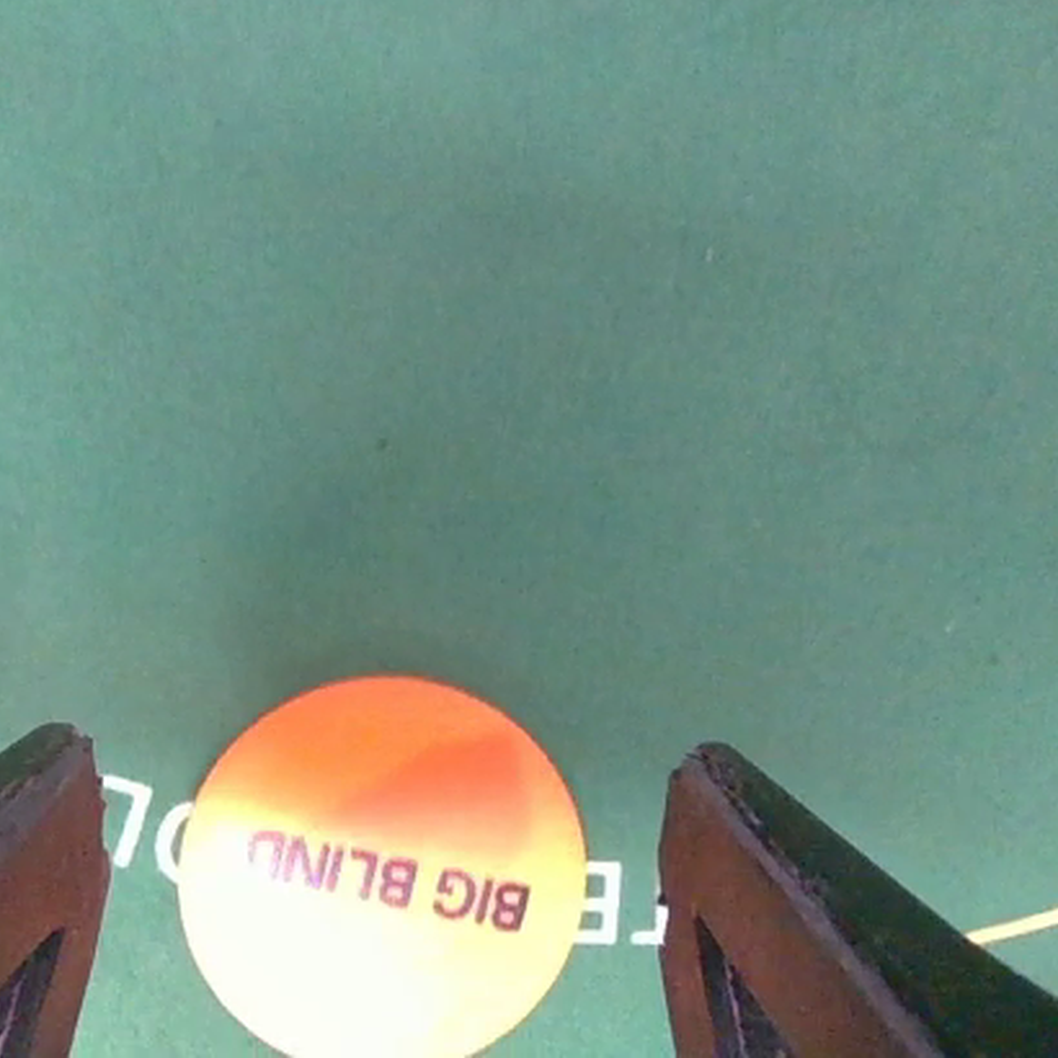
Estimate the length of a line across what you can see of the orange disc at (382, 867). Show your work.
Physical size ≈ 4.9 cm
Edges: (181, 867), (584, 867)
Apparent size = 584 − 181 = 403 px
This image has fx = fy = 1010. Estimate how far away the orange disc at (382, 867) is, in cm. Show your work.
Distance = focal length × physical size ÷ apparent size = 1010 × 4.9 ÷ 403 = 12.3 cm
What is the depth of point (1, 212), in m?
0.118
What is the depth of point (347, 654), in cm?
12.3
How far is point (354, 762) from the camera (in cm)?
12.1
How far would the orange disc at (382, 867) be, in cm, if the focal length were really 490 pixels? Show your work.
Distance = focal length × physical size ÷ apparent size = 490 × 4.9 ÷ 403 = 6.0 cm
